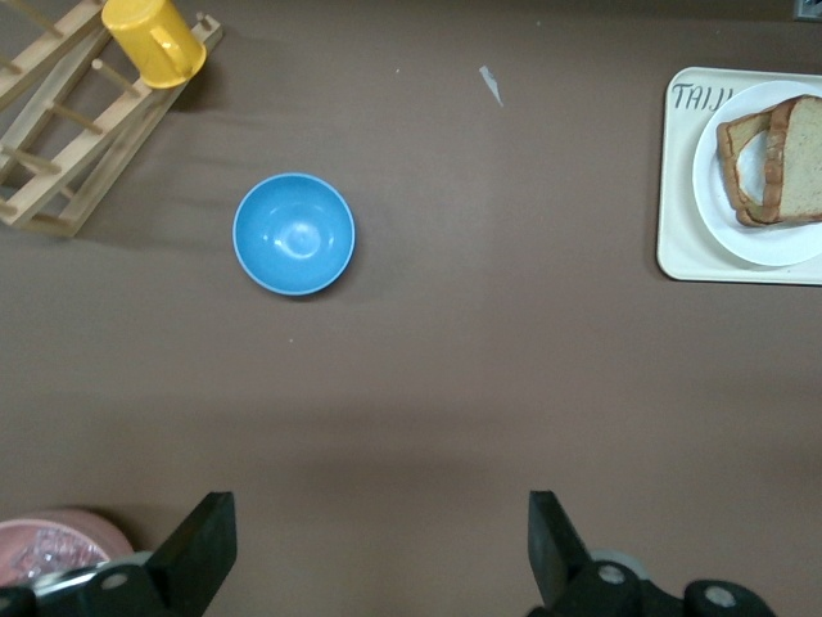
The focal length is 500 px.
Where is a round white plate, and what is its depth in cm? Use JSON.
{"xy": [784, 243], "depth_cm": 63.8}
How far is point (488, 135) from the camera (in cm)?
61.0
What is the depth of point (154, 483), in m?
0.605
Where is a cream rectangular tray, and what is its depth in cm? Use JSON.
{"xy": [689, 253], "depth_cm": 63.2}
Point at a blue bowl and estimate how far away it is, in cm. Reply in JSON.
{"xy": [292, 221], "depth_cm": 58.6}
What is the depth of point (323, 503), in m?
0.619
